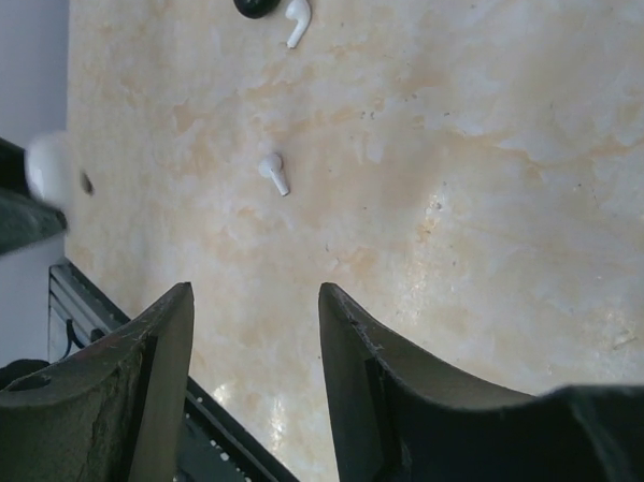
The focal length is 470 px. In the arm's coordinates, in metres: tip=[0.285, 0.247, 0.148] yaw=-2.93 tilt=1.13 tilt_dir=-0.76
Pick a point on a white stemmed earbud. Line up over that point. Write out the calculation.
White stemmed earbud: at (298, 6)
Going straight down, the gripper lands at: (460, 264)
Offset right in the picture: about -0.101 m
Offset up in the picture: about 0.159 m
Picture right, in the arm's axes = (cos(yaw), sin(yaw)) = (cos(-2.93), sin(-2.93)) = (-0.978, -0.210)
Picture up, in the arm's axes = (-sin(yaw), cos(yaw)) = (0.210, -0.978)
Move = offset right * picture right + offset up * picture up = -0.101 * (-0.978, -0.210) + 0.159 * (0.210, -0.978) = (0.132, -0.134) m
New position = tip + move = (0.285, 0.247) + (0.132, -0.134) = (0.417, 0.113) m
Distance to move = sqrt(0.132^2 + (-0.134)^2) = 0.188 m
Lined up before the move (within 0.02 m)? 0.188 >= 0.02, so no
